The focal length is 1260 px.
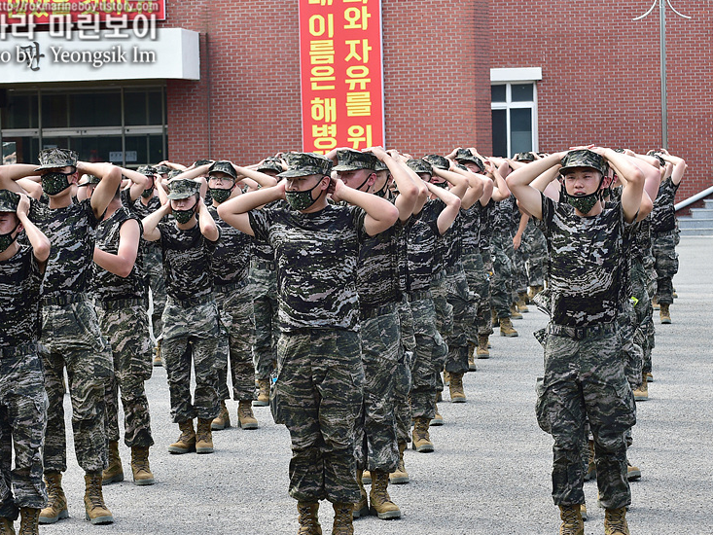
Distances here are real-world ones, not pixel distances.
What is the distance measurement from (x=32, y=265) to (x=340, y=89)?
22.4 meters

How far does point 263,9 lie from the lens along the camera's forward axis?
3035 centimetres

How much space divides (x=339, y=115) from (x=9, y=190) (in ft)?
72.0

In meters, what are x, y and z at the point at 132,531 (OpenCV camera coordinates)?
(-1.49, 1.76, 8.48)

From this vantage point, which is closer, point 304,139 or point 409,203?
point 409,203

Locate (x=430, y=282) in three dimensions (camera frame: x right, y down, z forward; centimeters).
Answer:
(64, 13, 1089)

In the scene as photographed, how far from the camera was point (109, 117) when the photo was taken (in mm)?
32083

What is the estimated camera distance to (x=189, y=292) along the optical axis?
10726mm

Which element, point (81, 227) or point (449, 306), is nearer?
point (81, 227)

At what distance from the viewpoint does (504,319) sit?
18247mm

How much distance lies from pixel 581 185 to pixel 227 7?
24050mm

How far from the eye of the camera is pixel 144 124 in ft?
105

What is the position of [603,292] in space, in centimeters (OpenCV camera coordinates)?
(149, 15, 759)

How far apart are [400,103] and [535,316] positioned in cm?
1010

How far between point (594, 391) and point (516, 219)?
12.4 metres

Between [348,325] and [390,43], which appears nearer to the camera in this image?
[348,325]

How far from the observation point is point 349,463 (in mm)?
7701

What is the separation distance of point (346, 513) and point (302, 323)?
123 centimetres

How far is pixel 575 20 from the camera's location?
114 ft

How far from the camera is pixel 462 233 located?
13.7 meters

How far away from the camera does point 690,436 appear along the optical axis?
1112 centimetres

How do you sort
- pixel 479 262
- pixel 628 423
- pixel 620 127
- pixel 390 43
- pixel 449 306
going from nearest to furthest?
pixel 628 423, pixel 449 306, pixel 479 262, pixel 390 43, pixel 620 127

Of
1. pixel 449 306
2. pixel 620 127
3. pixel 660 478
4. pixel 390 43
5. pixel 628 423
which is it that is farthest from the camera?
pixel 620 127
